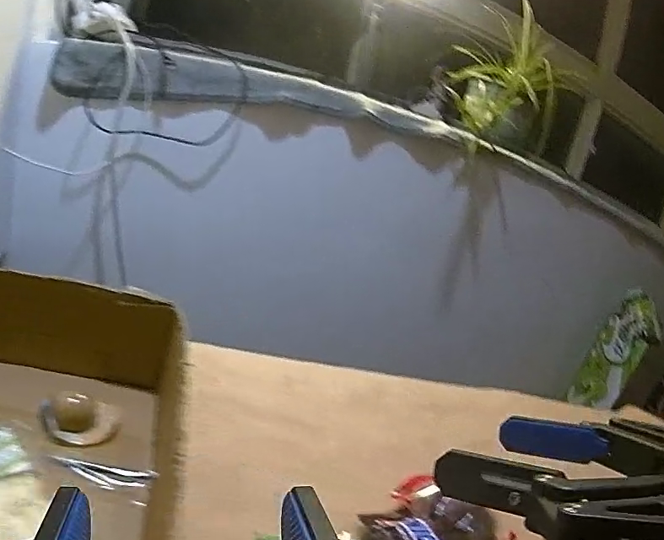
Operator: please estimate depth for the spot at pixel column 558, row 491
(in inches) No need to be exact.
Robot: Approximately 6 inches.
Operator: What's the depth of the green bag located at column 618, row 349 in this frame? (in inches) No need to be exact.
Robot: Approximately 38 inches.
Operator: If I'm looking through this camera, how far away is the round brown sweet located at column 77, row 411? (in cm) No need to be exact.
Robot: Approximately 24 centimetres.
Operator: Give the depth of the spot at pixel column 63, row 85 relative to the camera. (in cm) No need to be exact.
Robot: Approximately 59 centimetres.
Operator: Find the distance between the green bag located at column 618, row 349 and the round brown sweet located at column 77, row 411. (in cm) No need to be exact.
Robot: Approximately 104 centimetres.
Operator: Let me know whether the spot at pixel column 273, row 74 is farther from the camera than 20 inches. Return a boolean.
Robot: True
